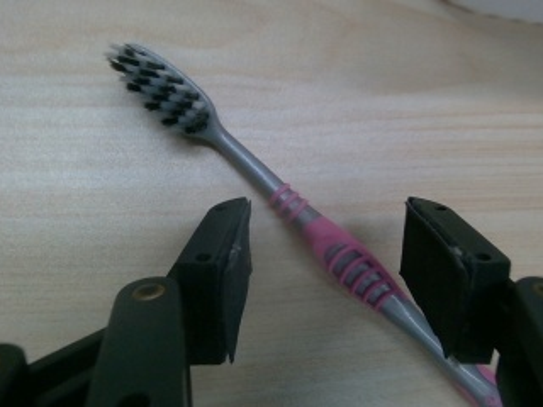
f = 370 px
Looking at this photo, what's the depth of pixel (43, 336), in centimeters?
Roughly 10.0 cm
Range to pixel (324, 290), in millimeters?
Roughly 117 mm
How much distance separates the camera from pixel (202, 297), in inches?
Roughly 2.7 in
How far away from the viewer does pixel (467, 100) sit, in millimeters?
Roughly 132 mm
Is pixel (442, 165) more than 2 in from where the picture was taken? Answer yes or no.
Yes
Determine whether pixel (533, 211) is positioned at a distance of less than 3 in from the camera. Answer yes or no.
No
